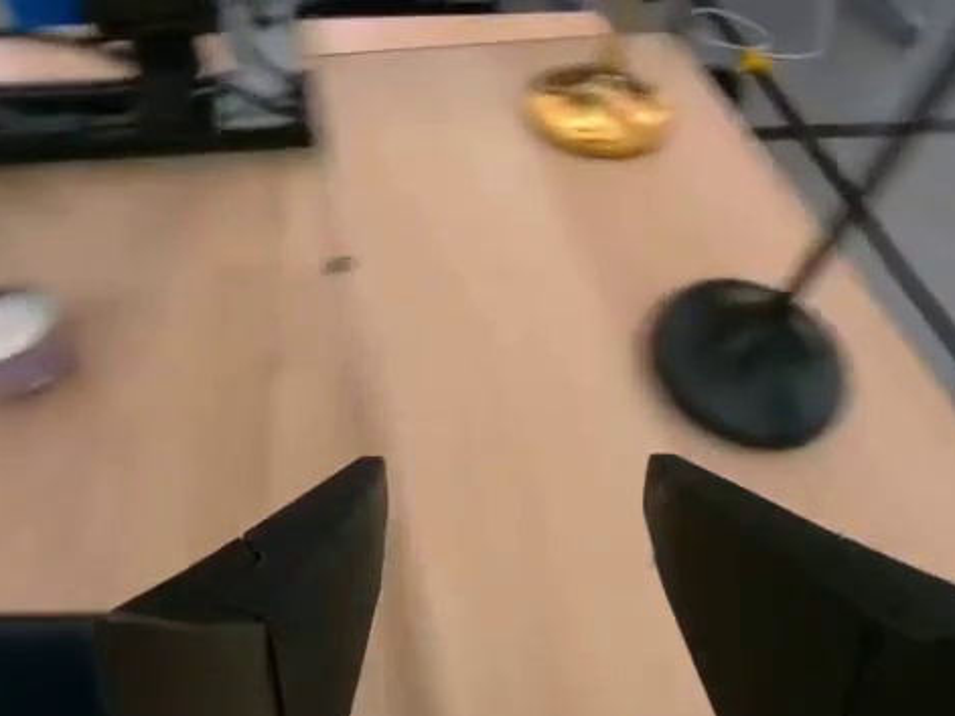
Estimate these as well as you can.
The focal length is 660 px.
The small tealight lies ahead of the gripper tips, along the gripper axis, by 23.4 cm.
Taken left-right from the claw, the small tealight is located 25.0 cm left.
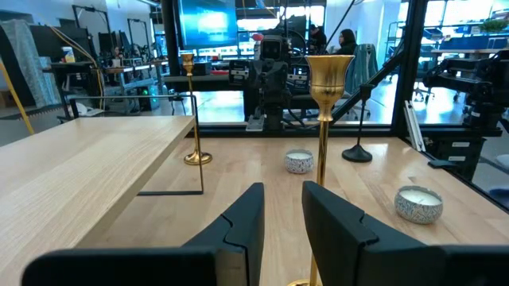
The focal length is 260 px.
The white tealight at (417, 197) lies ahead of the gripper tips, along the gripper axis, by 24.1 cm.
Taken left-right from the claw, the white tealight at (417, 197) is located 23.3 cm right.
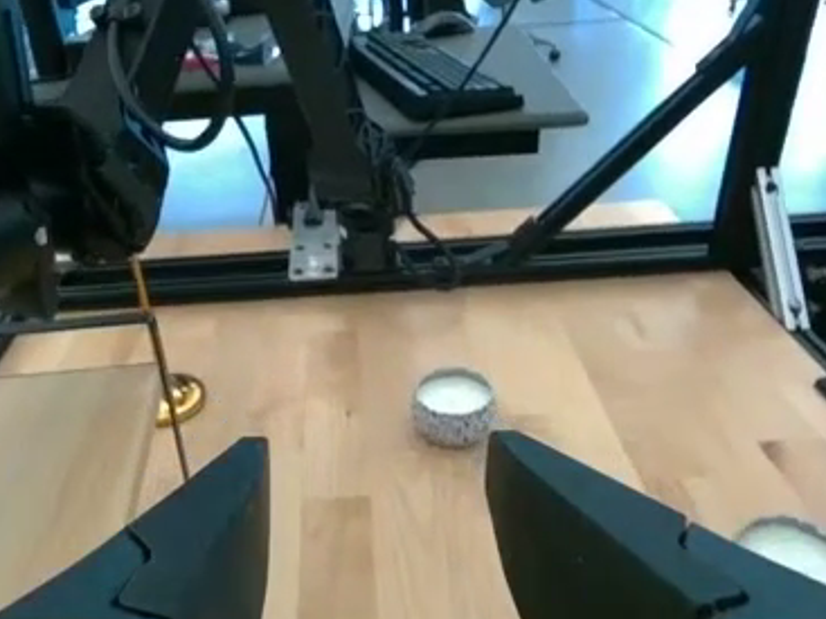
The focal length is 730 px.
The white tealight at (782, 539) lies ahead of the gripper tips, along the gripper axis, by 25.0 cm.
Taken left-right from the claw, the white tealight at (782, 539) is located 26.0 cm right.
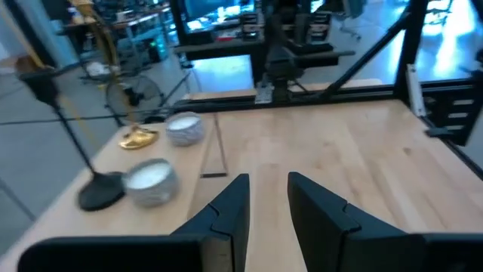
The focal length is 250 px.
The white tealight at (182, 123) lies ahead of the gripper tips, along the gripper axis, by 28.4 cm.
Taken left-right from the claw, the white tealight at (182, 123) is located 11.1 cm left.
